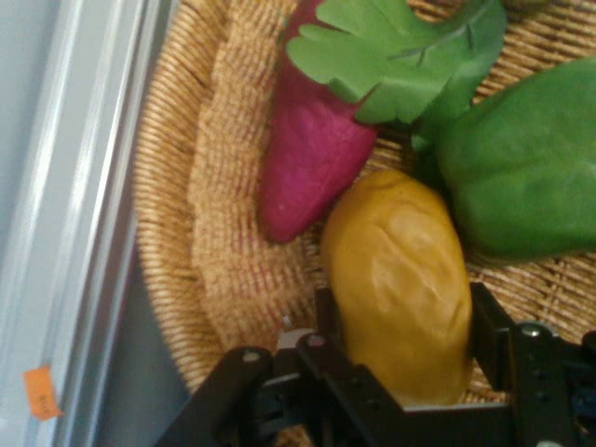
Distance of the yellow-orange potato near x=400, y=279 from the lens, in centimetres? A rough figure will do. 17 centimetres
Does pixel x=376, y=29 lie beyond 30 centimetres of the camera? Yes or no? no
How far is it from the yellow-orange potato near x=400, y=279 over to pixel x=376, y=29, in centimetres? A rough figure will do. 11 centimetres
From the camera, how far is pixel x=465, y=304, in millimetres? 167 millimetres
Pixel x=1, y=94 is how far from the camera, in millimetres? 384 millimetres
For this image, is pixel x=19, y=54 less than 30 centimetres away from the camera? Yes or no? no
